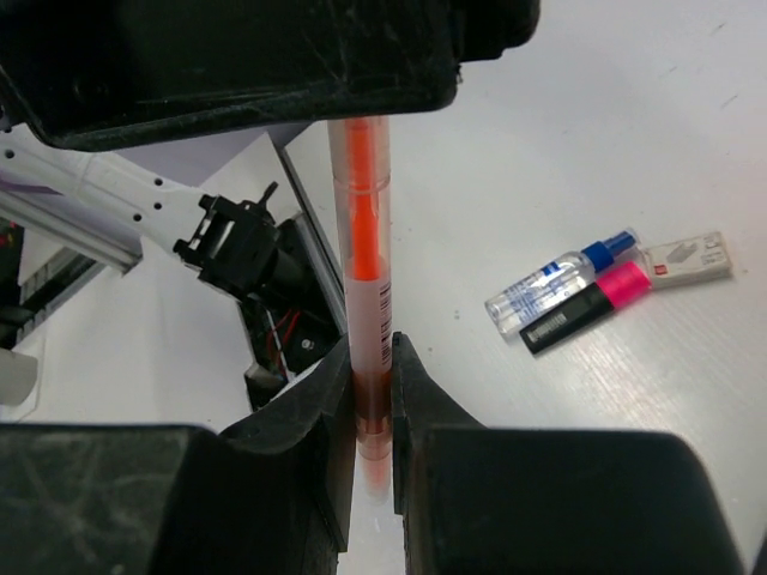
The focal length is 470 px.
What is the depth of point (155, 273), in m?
0.70
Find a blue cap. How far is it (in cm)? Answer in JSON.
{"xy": [603, 252], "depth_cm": 37.1}
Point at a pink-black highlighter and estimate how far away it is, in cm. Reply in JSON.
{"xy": [621, 286], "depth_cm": 36.1}
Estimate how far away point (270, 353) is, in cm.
51.9
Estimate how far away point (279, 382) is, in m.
0.50
